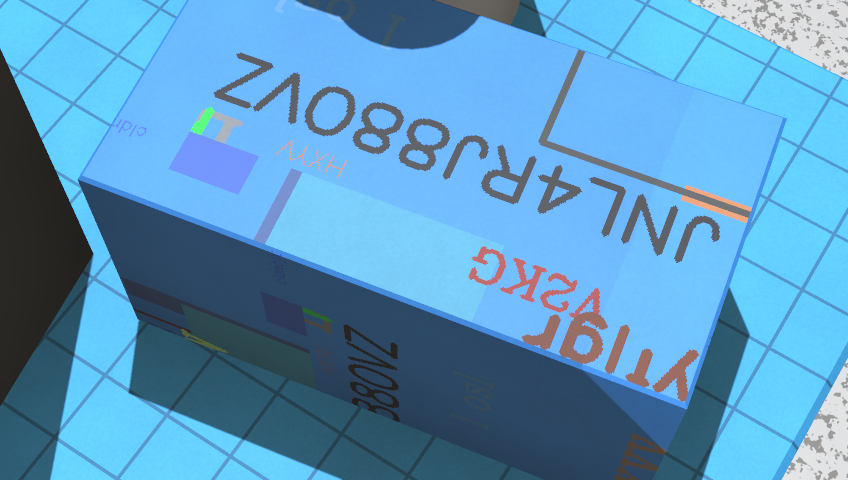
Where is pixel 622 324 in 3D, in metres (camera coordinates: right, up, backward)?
(0.037, -0.016, -0.261)

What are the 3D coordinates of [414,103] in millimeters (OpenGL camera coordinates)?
(-2, 28, -284)

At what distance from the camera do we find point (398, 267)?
26.6cm

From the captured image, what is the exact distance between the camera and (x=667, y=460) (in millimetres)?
321

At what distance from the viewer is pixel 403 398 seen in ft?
1.014

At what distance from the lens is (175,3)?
381 mm

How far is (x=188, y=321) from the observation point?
322mm

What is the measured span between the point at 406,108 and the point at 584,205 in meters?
0.042

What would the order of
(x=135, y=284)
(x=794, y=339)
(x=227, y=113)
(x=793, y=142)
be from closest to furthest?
(x=227, y=113), (x=135, y=284), (x=794, y=339), (x=793, y=142)

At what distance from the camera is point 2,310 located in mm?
309

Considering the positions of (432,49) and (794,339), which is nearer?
(432,49)

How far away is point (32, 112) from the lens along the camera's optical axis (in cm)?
36.4

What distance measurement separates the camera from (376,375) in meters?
0.303

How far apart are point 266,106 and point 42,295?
0.270 ft

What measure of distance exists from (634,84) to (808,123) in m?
0.097

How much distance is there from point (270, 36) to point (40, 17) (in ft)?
0.377

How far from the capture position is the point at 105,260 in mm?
344

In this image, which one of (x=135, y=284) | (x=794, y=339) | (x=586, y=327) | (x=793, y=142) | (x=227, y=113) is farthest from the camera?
(x=793, y=142)

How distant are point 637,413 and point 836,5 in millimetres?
1189

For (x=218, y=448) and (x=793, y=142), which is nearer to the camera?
(x=218, y=448)

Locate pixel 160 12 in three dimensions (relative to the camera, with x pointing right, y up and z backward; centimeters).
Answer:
(-7.2, 6.2, -37.9)

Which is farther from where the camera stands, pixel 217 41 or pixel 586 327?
pixel 217 41
